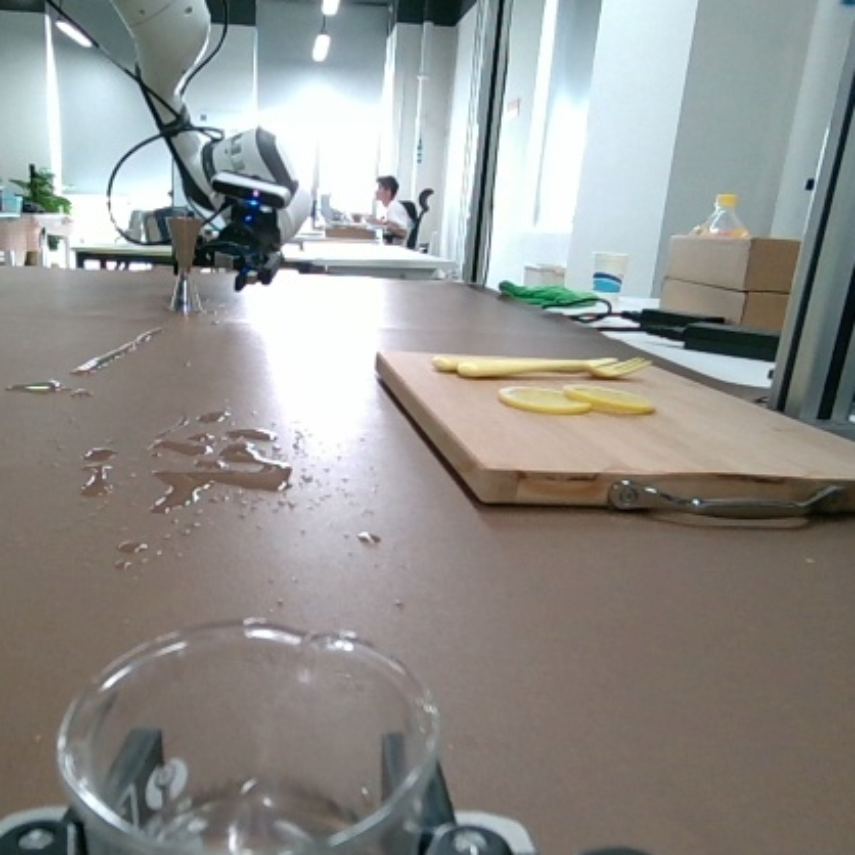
Q1. Please report the distance between the fingertips and the cup at column 246, row 761. I need it in millimetres.
A1. 16 mm

